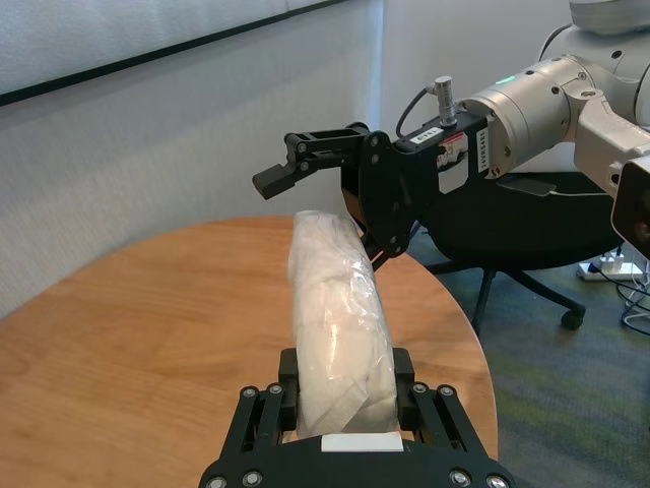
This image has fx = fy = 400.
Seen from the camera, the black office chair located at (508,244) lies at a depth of 37.8 in.
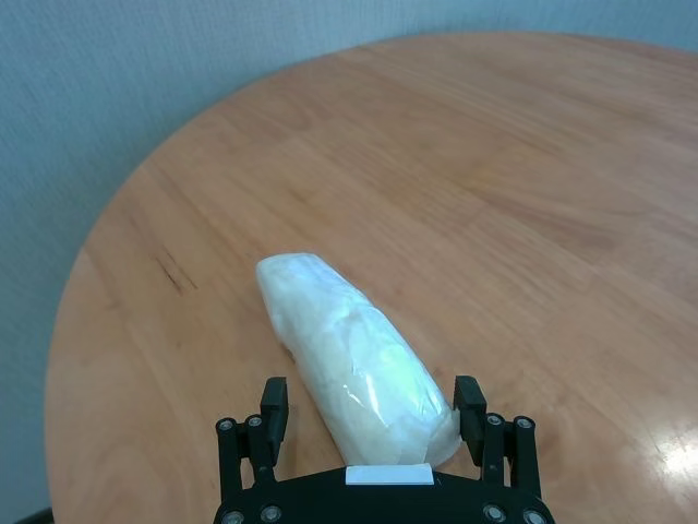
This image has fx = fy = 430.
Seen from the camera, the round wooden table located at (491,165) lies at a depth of 12.5 in.
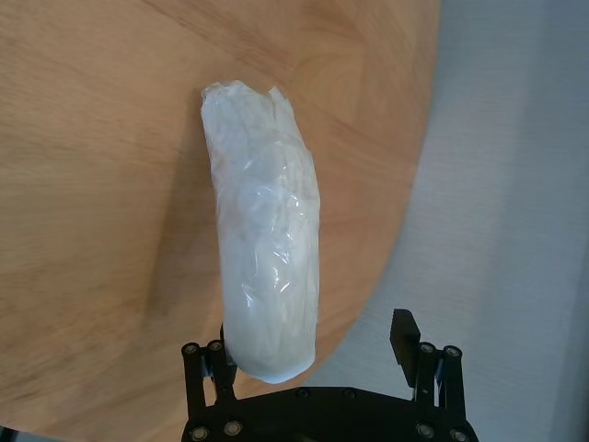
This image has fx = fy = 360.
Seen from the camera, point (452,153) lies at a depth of 20.3 in.
